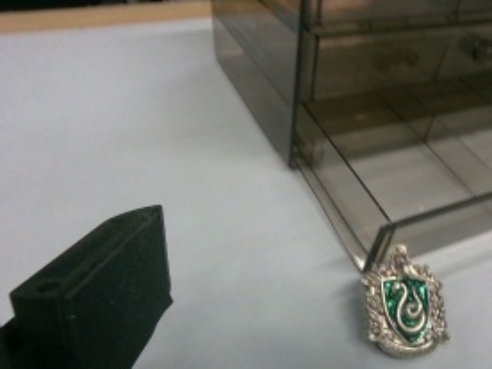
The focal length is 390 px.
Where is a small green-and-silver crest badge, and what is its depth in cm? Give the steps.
Position in the image: (403, 287)
Edges: (395, 248), (411, 356)
Apparent span = √((411 - 395)² + (356 - 248)²) = 109 px
Real span ≈ 4.0 cm
Distance = focal length · real span / apparent span = 390 · 4.0 / 109 = 14.3 cm
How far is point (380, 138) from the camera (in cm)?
22.3
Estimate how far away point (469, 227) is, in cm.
16.9
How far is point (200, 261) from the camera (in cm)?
15.6
